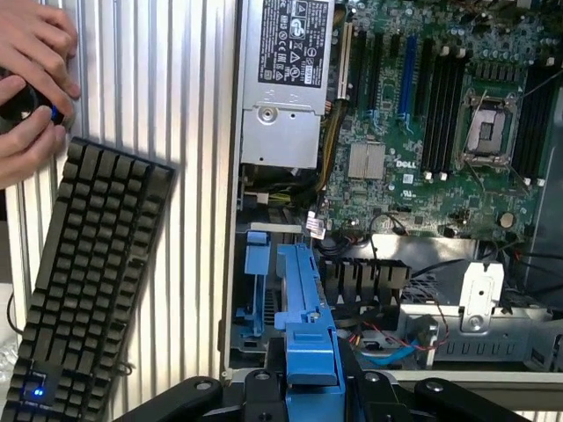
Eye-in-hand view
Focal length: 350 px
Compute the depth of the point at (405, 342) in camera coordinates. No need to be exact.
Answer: about 38 centimetres
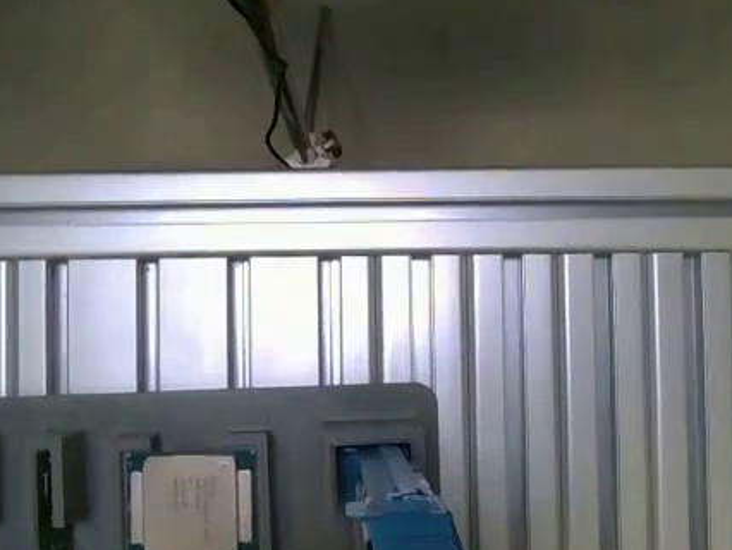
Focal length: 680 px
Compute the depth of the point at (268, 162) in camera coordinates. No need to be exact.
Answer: about 119 centimetres
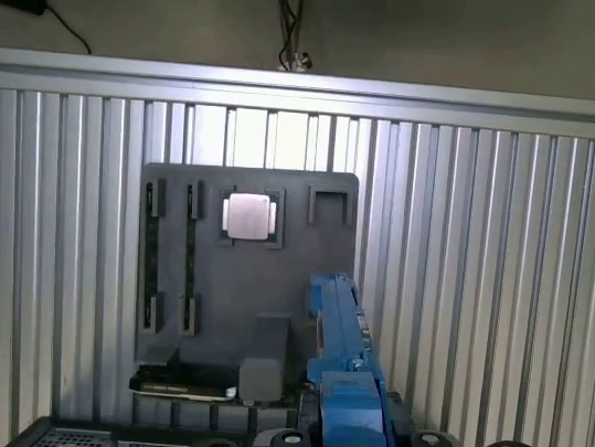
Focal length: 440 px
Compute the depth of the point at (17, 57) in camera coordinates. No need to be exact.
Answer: about 42 centimetres
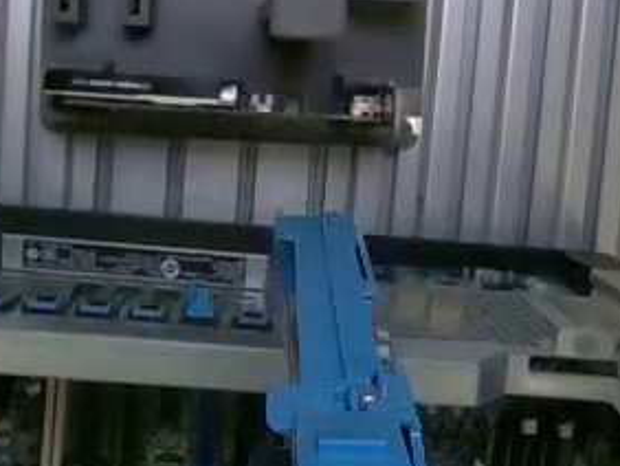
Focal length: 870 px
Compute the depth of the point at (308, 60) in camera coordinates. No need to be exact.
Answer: about 46 centimetres
